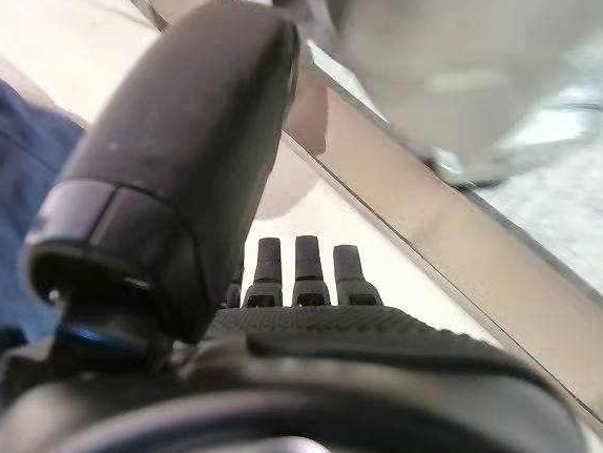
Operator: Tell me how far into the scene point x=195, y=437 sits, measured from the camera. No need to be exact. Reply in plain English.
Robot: 4 cm, roughly.
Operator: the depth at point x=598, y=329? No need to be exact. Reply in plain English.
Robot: About 33 cm.
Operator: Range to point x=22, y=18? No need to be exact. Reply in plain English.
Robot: Around 36 cm.
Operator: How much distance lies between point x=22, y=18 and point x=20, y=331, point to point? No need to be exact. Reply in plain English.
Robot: Roughly 39 cm.
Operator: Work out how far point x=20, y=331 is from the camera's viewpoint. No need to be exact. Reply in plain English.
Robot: I'd say 21 cm.
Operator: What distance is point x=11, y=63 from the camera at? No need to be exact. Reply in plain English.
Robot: 32 cm.
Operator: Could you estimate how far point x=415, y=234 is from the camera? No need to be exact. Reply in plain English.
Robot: About 36 cm.
